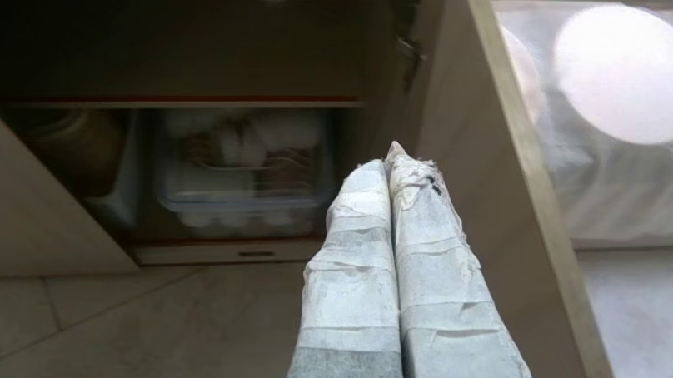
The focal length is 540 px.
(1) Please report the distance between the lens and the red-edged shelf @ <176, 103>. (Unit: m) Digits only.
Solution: 0.737
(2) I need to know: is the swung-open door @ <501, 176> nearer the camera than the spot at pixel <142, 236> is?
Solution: yes
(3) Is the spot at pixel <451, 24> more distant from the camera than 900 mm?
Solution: no
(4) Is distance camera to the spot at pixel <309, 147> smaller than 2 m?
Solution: yes
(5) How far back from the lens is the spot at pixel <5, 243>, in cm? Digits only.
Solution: 86.5
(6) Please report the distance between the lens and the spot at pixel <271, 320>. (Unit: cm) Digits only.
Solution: 110.4
